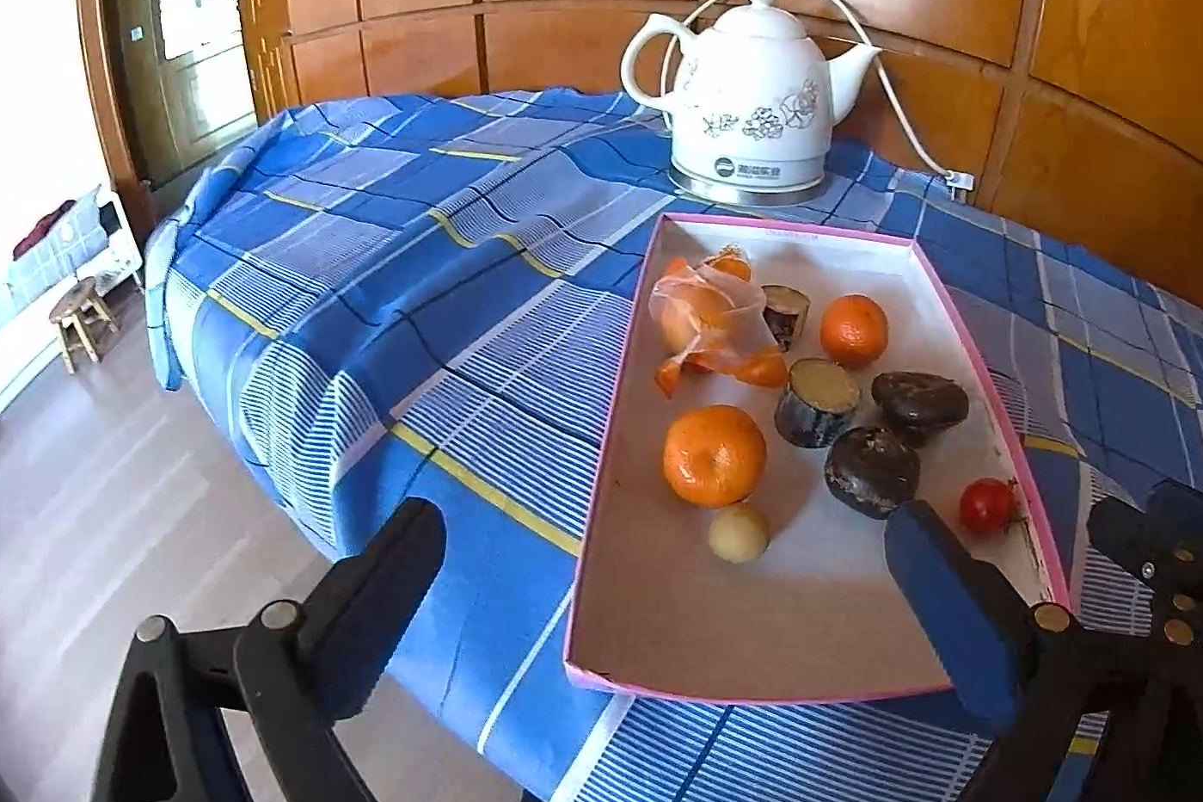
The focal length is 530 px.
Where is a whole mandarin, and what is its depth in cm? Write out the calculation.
Location: (715, 455)
Edges: (662, 456), (766, 456)
Size in pixels = 766 − 662 = 104 px
Real size ≈ 4.0 cm
Distance = focal length × real size / size in pixels = 530 × 4.0 / 104 = 20.4 cm
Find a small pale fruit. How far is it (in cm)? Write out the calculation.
Location: (738, 533)
Edges: (718, 556), (760, 514)
Size in pixels = √((760 − 718)² + (556 − 514)²) = 59 px
Real size ≈ 2.2 cm
Distance = focal length × real size / size in pixels = 530 × 2.2 / 59 = 19.8 cm
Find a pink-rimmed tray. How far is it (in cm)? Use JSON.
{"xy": [926, 331], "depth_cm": 30.8}
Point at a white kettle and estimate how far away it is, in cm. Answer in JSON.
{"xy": [749, 99], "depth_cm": 39.1}
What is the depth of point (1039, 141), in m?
0.443
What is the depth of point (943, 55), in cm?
45.2
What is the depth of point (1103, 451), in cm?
24.2
